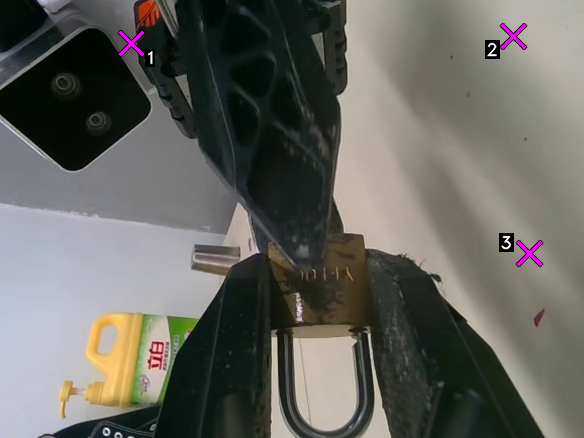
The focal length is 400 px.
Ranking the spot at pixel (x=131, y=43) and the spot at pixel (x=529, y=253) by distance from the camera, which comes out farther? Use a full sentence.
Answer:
Ranking the spot at pixel (x=131, y=43) and the spot at pixel (x=529, y=253) by depth, the farther comes out as the spot at pixel (x=529, y=253).
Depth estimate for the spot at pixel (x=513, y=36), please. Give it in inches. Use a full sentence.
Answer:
The camera sees the spot at pixel (x=513, y=36) at a depth of 6.7 inches.
